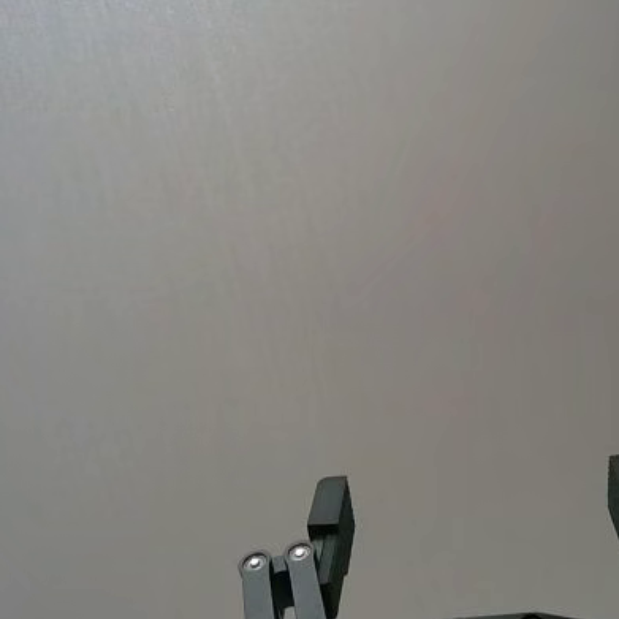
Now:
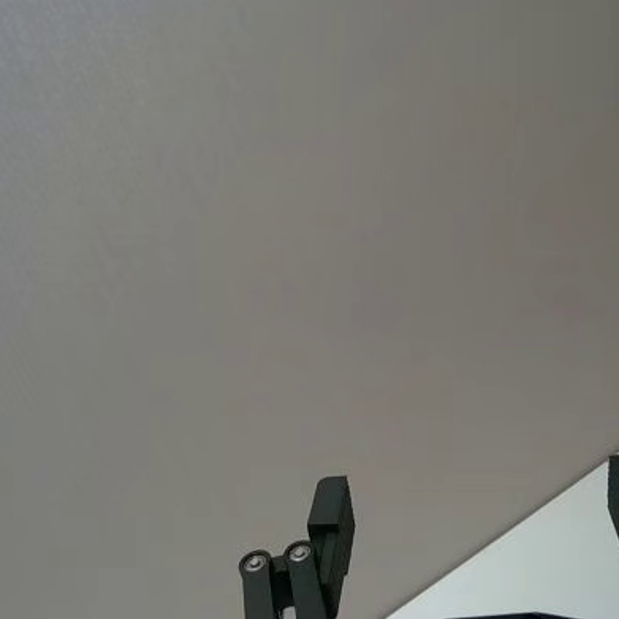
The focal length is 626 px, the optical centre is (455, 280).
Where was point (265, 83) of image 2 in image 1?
[517, 315]
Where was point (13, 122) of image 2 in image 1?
[346, 348]
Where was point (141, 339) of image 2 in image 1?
[407, 520]
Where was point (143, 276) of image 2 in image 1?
[415, 468]
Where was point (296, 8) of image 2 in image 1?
[545, 257]
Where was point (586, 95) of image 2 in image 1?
out of view
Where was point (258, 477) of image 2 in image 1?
out of view
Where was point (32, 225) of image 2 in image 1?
[346, 426]
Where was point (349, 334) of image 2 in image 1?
[560, 524]
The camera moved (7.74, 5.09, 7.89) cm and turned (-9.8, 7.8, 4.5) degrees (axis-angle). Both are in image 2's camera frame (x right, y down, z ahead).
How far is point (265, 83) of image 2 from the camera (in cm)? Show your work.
Same point in image 1: (517, 315)
Lens distortion: small
Corrected for the turn = (517, 315) rotated by (9.8, -7.8, -4.5) degrees = (430, 206)
Shift in x = 430 - 265 = 165 px
Pixels from centre = 430 - 455 = -25 px
Depth = (focal length × move right - pixels from centre × move ahead) / shift = (626 × 7.74 - (-25) × 7.89) / 165 = (4845.24 - (-197.25)) / 165 = 5042.49 / 165 = 30.6 cm
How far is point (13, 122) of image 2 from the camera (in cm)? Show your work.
Same point in image 1: (346, 348)
Lens distortion: small
Corrected for the turn = (346, 348) rotated by (9.8, -7.8, -4.5) degrees = (258, 253)
Shift in x = 258 - 13 = 245 px
Pixels from centre = 258 - 455 = -197 px
Depth = (focal length × move right - pixels from centre × move ahead) / shift = (626 × 7.74 - (-197) × 7.89) / 245 = (4845.24 - (-1554.33)) / 245 = 6399.57 / 245 = 26.1 cm
